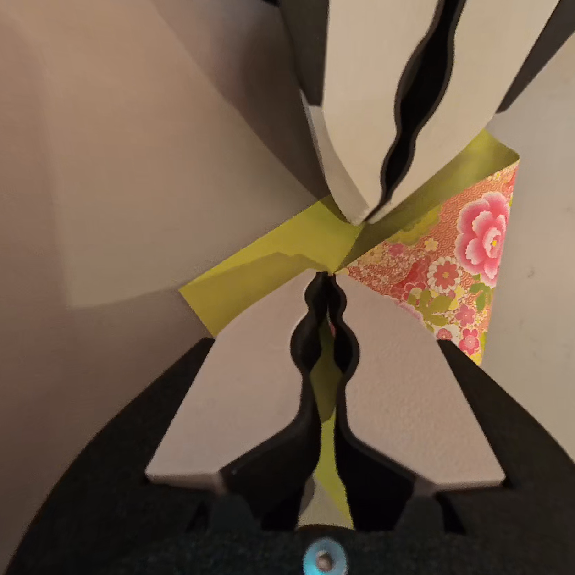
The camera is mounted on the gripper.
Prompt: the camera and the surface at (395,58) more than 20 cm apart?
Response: No

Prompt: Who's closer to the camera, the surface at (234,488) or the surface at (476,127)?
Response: surface at (234,488)

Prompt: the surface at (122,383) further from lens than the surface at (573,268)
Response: No

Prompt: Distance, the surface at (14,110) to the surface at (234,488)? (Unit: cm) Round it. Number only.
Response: 12

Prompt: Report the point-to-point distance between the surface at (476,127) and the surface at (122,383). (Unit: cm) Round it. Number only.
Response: 14

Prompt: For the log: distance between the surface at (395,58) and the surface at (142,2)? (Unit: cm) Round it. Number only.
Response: 9

